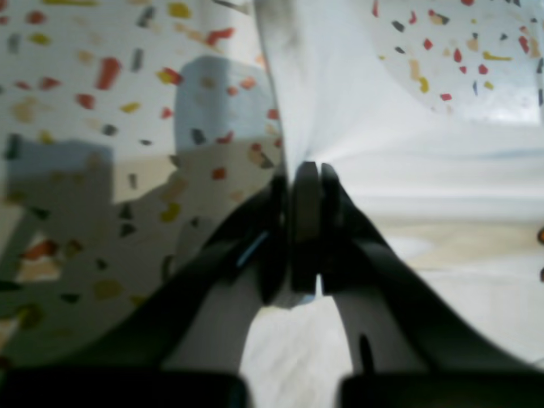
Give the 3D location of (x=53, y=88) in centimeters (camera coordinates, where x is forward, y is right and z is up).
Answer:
(18.1, -11.9, 6.3)

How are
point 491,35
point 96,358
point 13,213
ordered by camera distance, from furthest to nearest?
point 491,35
point 13,213
point 96,358

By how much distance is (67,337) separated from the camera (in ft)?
0.54

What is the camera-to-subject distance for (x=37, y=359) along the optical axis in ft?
0.52

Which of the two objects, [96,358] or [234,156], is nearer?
[96,358]

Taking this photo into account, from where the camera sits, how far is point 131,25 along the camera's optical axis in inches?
7.63

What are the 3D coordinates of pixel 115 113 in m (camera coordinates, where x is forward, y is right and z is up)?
(0.184, -0.088, 0.052)

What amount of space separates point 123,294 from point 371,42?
0.758ft

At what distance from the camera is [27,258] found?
166 millimetres

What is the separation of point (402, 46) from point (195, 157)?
17.5 cm

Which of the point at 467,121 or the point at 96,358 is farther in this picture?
the point at 467,121

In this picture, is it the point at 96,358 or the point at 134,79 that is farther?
the point at 134,79

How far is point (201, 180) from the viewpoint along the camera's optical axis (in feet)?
0.61

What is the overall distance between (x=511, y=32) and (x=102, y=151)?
1.083ft

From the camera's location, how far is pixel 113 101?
0.18m

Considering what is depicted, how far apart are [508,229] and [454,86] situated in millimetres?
116

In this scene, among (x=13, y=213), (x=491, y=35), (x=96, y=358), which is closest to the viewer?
(x=96, y=358)

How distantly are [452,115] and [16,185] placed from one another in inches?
11.03

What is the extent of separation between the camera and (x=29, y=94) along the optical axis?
0.18 m

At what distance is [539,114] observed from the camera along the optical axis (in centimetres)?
23.9

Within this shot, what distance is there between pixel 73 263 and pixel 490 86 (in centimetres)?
31.5

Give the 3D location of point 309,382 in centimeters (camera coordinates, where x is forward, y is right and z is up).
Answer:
(17.8, 2.2, -10.5)

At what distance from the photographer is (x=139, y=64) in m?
0.19
